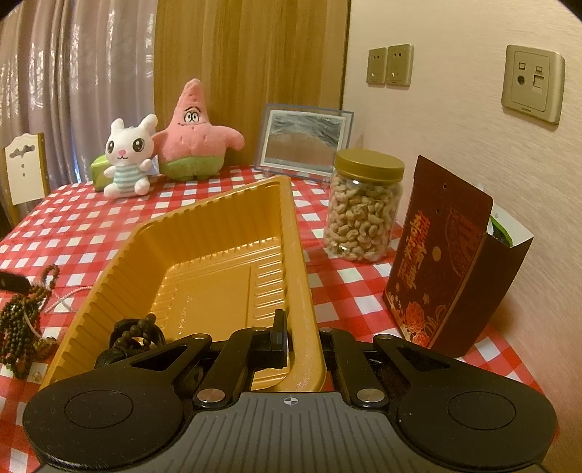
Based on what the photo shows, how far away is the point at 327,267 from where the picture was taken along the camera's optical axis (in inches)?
13.84

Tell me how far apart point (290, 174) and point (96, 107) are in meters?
1.375

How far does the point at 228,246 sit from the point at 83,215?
0.399 metres

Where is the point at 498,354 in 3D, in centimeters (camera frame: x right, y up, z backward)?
(23.2, -11.5, -22.1)

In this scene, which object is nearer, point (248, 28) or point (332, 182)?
point (332, 182)

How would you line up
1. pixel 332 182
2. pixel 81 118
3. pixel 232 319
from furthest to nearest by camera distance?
pixel 81 118, pixel 332 182, pixel 232 319

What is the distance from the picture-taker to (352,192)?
32.8 centimetres

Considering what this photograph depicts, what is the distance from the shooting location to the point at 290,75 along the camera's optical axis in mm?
593

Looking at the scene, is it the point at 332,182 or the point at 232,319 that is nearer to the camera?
the point at 232,319

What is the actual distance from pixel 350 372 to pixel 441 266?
0.161 metres

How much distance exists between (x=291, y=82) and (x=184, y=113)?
0.281 m

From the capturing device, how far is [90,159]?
4.089ft

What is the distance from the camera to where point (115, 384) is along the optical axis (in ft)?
0.172

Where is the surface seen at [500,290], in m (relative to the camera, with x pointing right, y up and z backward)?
(0.173, -0.032, -0.174)

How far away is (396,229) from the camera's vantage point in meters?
0.433

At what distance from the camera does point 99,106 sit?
3.617 ft

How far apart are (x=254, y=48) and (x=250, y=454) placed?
2.420 ft

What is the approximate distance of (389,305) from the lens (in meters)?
0.282

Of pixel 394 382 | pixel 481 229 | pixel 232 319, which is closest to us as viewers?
pixel 394 382

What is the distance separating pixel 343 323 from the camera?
0.271 m

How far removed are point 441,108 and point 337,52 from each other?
413 mm

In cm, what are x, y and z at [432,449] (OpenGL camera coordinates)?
(2.6, -3.7, -3.5)

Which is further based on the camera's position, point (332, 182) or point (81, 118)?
point (81, 118)
